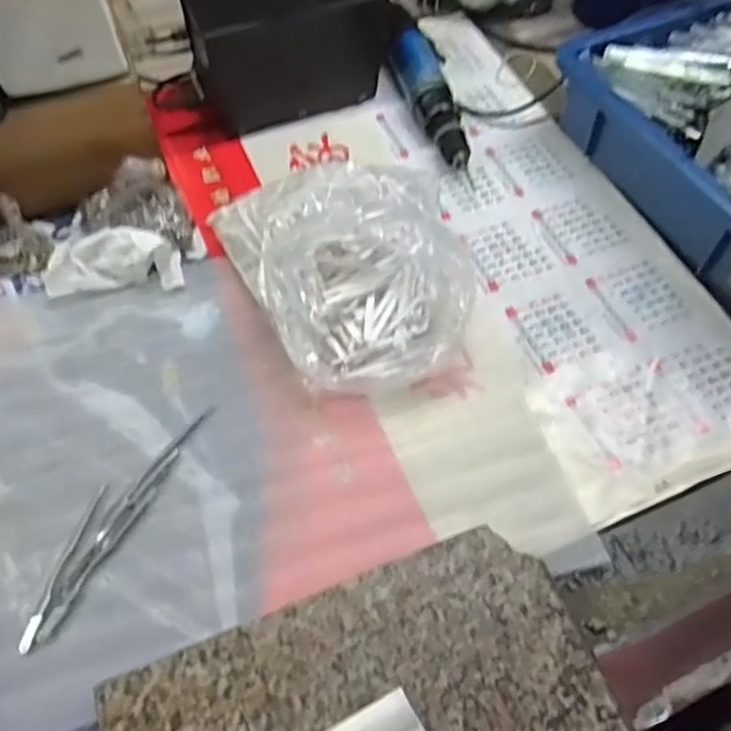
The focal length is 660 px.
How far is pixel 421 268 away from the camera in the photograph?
468mm

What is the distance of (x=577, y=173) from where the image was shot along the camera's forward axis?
22.97 inches

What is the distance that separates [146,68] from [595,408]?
544 millimetres

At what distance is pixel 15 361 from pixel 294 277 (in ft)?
0.697

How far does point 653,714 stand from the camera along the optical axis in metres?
0.352

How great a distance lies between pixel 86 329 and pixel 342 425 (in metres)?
0.212

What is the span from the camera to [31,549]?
40.5cm

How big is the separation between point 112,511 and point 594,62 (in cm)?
52.0

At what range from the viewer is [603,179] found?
1.873 feet

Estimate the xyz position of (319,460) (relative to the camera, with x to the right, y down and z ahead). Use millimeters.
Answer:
(-31, 63, 434)

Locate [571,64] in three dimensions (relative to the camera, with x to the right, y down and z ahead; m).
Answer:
(0.174, -0.255, 0.554)

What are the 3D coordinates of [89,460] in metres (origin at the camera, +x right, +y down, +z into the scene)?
(-0.184, 0.063, 0.435)

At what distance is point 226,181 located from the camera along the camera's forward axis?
57.4 centimetres

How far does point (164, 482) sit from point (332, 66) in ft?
1.322

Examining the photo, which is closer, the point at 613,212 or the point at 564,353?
the point at 564,353

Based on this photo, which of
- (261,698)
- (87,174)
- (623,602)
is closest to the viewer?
(261,698)

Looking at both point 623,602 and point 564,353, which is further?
point 564,353

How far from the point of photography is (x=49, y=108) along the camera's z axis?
48.3 centimetres

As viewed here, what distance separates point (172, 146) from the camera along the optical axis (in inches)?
23.50

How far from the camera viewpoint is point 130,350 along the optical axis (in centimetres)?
48.5

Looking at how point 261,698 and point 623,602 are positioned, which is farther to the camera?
point 623,602

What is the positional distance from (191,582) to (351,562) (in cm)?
9.6

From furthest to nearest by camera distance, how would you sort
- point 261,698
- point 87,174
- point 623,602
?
point 87,174 → point 623,602 → point 261,698
